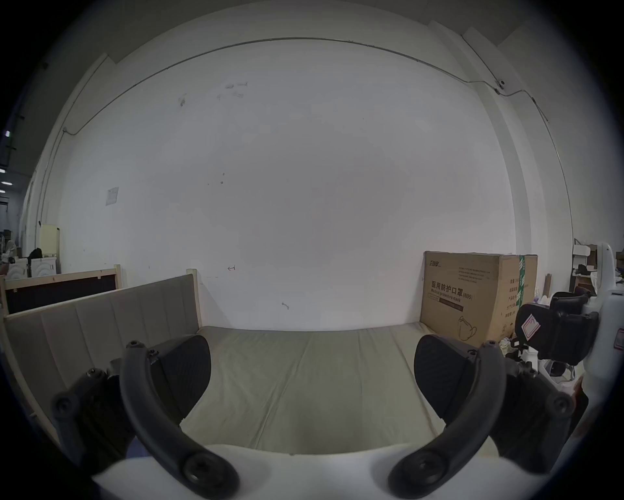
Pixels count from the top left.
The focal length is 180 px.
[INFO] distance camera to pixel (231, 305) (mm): 1057
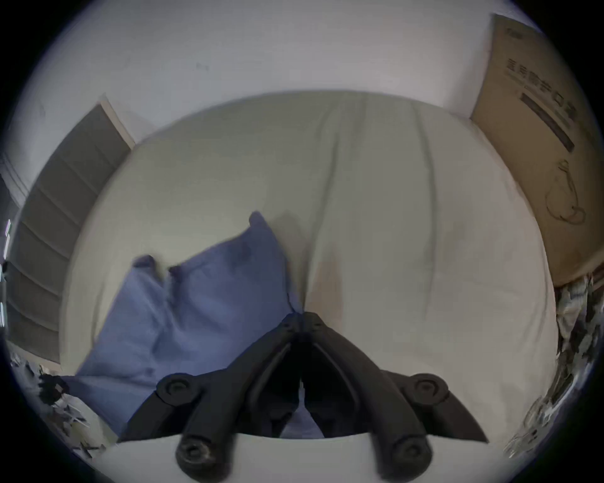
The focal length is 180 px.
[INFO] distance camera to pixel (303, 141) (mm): 265
